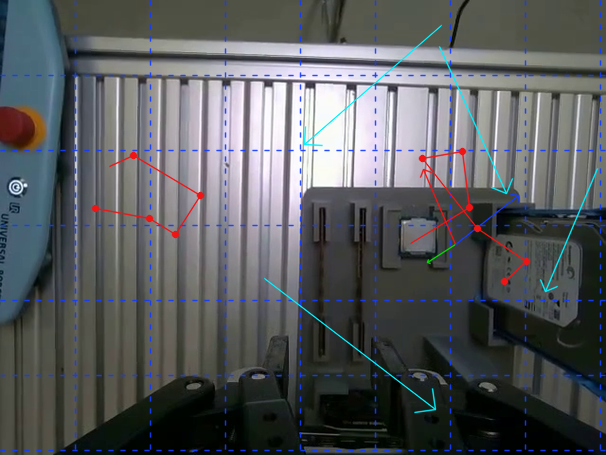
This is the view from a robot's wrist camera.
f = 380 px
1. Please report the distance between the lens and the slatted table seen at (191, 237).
14.1 inches
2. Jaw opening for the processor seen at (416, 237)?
1.3 inches
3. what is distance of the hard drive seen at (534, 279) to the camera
10.9 inches
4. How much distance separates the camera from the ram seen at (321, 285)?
14.0 inches
